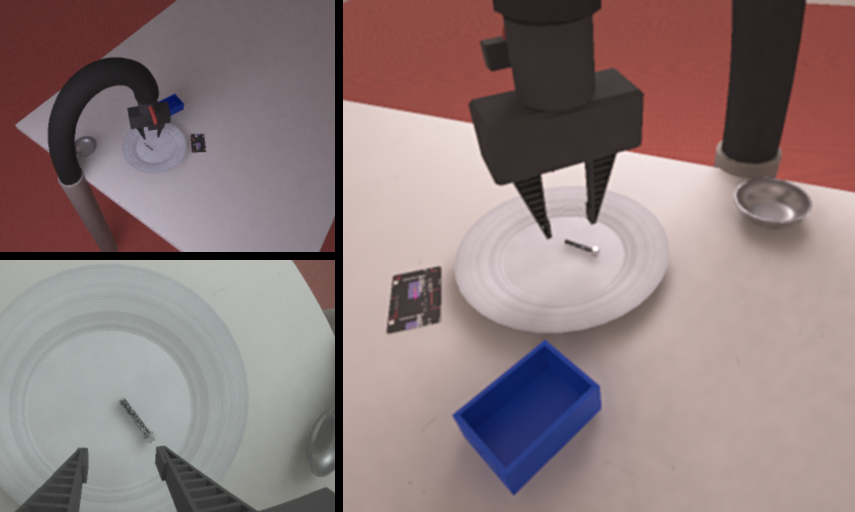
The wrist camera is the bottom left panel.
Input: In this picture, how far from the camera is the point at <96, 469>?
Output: 0.203 m
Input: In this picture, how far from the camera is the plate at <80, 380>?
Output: 0.186 m
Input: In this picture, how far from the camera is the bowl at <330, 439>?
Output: 0.275 m
